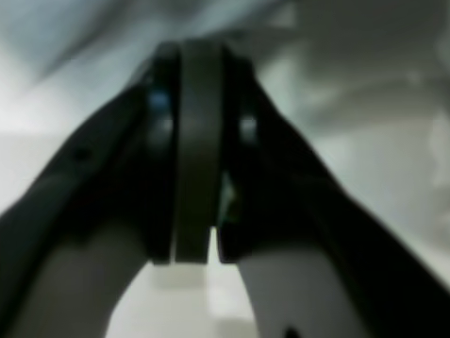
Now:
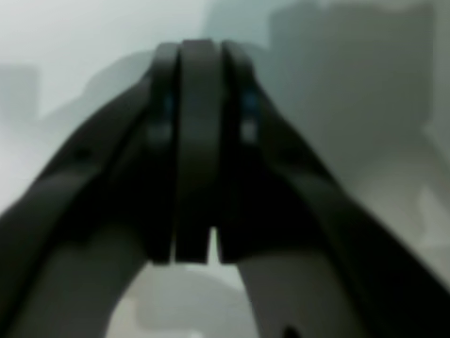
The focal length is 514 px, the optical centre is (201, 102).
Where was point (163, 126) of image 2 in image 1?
on the gripper
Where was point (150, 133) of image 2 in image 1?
on the gripper
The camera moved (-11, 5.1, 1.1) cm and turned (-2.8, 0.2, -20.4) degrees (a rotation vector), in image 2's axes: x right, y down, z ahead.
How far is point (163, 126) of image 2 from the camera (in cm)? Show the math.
In image 1: it moves with the camera, so can't triangulate
Depth by eye ≈ 9.1 cm
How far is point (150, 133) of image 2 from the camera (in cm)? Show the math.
In image 1: it moves with the camera, so can't triangulate
Depth by eye ≈ 9.0 cm
